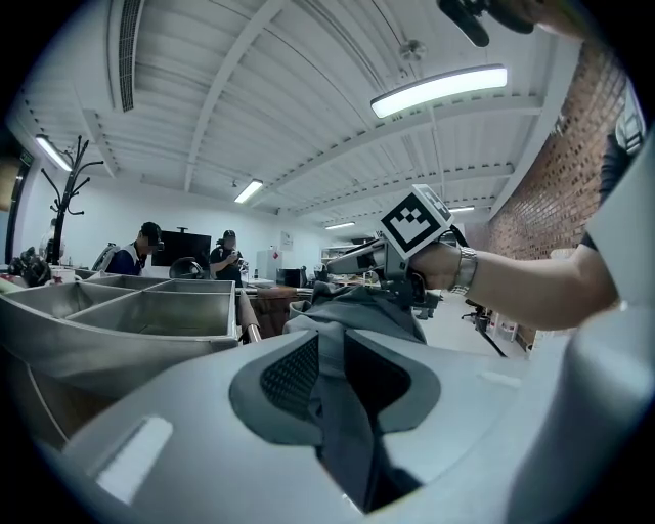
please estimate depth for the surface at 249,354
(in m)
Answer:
Roughly 0.061 m from the viewpoint.
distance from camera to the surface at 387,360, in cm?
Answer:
The depth is 5.9 cm.
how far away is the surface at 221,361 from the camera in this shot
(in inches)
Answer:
That's 2.1 in.
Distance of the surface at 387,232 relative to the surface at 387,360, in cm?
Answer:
The distance is about 14.2 cm.
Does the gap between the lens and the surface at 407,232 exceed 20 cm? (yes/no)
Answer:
No.
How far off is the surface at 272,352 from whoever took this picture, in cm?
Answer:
About 6.4 cm from the camera.
